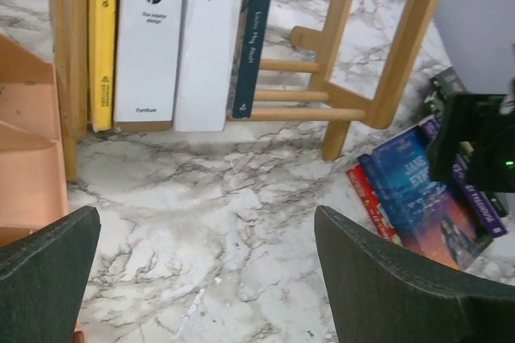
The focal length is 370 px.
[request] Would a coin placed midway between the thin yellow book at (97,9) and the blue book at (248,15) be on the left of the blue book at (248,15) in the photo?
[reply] Yes.
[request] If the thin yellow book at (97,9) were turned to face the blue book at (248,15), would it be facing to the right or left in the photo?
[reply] Right.
